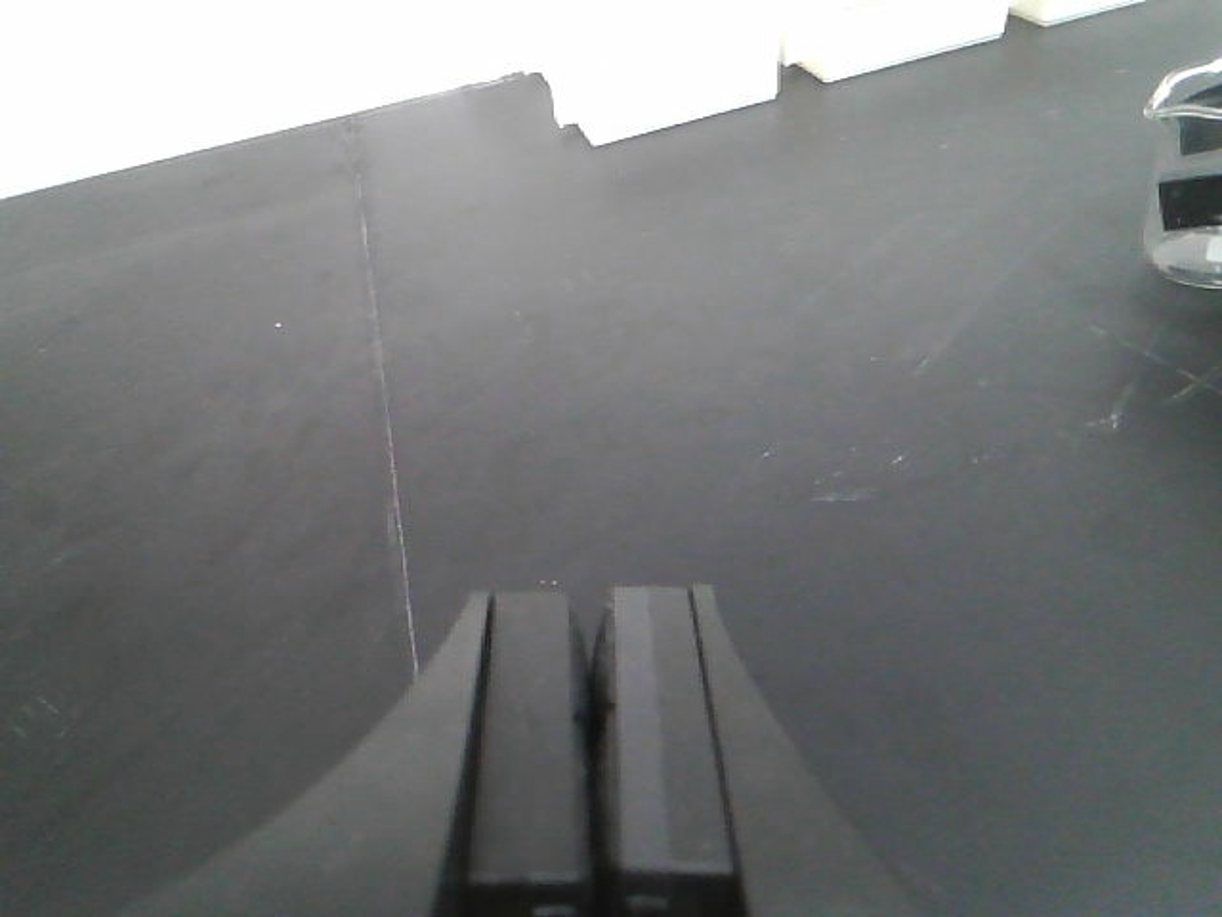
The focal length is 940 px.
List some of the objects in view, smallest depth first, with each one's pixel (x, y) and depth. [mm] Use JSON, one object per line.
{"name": "clear glass jar", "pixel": [1184, 213], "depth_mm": 353}
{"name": "white box", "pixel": [640, 67], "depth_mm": 571}

